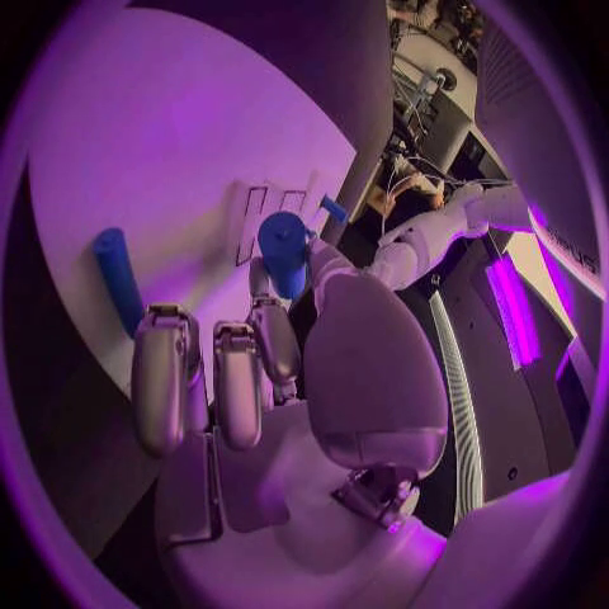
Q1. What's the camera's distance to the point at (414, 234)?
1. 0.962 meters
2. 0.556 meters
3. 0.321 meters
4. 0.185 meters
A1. 3

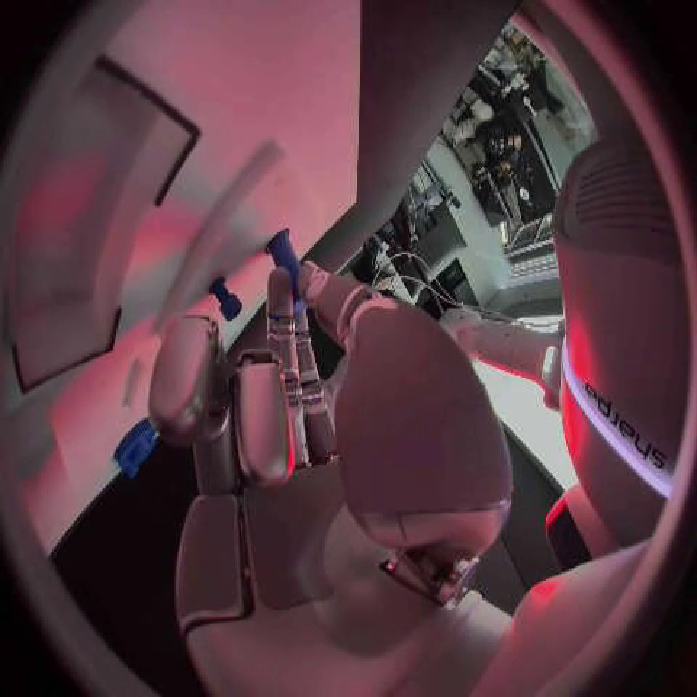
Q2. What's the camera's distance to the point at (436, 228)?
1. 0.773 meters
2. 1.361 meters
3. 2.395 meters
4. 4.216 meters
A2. 2

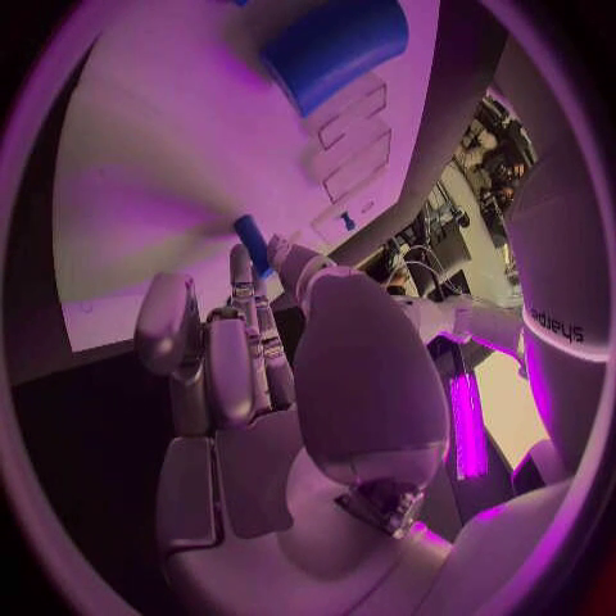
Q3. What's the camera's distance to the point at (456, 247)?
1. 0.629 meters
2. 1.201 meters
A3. 2

